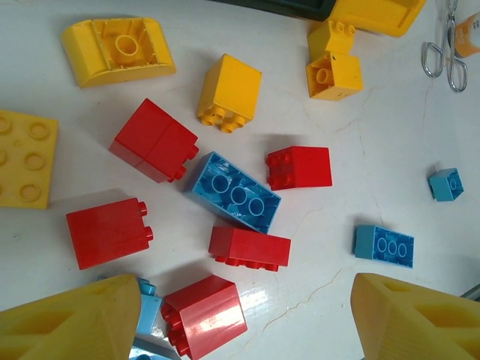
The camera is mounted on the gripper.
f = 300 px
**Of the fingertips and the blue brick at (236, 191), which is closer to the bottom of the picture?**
the fingertips

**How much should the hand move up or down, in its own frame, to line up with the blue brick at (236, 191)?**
down 26 mm

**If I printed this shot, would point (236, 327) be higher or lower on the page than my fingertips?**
lower

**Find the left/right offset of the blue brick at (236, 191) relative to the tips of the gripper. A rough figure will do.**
left 5 mm

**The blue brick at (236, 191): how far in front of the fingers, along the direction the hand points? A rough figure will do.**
approx. 116 mm

